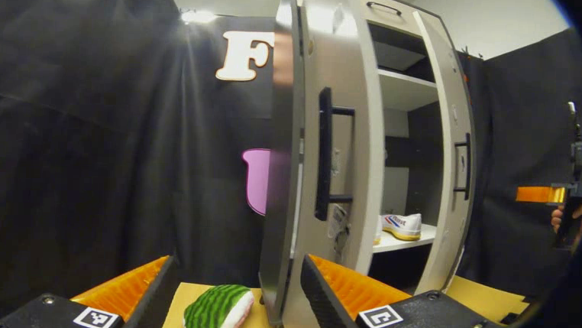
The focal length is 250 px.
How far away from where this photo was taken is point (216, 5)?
0.935 meters

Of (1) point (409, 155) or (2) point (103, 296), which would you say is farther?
(1) point (409, 155)

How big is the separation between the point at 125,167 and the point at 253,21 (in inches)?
37.17

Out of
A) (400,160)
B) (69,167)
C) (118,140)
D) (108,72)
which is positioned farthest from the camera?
(400,160)

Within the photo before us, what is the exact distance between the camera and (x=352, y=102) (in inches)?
9.40

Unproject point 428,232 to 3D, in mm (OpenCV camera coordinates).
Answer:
(378, 207, 553)

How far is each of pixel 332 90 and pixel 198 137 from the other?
0.756 meters

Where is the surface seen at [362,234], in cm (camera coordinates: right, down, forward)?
(6.5, 6.9, 20.0)

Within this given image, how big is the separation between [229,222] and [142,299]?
90.2 cm

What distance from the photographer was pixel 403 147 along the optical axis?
2.577ft

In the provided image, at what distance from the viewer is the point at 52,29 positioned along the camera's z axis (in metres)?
0.200

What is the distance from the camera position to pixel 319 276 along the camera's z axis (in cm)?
12.5

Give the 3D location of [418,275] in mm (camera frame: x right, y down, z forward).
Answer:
(411, 383, 601)

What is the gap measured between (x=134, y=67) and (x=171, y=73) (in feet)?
1.009

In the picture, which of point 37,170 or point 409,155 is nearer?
point 37,170

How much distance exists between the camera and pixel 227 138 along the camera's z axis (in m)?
0.944

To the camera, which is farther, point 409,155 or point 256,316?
point 409,155

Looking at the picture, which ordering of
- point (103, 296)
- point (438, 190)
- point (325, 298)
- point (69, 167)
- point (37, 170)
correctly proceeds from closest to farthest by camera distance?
point (103, 296)
point (325, 298)
point (37, 170)
point (69, 167)
point (438, 190)

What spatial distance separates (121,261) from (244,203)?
53.1 cm

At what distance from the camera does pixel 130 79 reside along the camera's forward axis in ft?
1.794

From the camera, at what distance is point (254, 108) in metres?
0.961

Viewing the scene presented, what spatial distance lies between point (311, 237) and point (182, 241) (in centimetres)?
76.9

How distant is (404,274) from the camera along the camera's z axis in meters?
0.625
